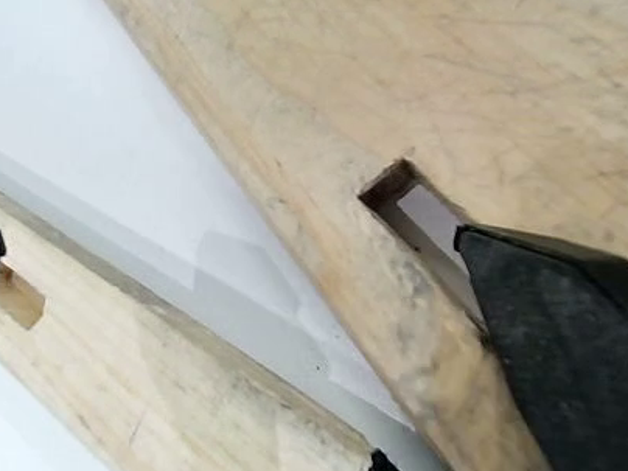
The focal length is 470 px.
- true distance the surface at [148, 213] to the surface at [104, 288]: 3.3 cm
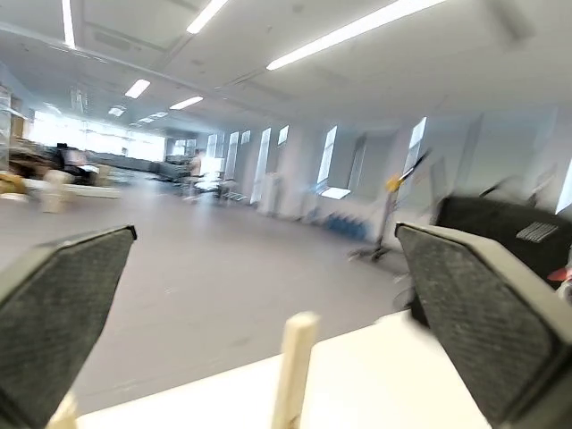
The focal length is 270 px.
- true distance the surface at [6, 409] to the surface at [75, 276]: 2.9 cm
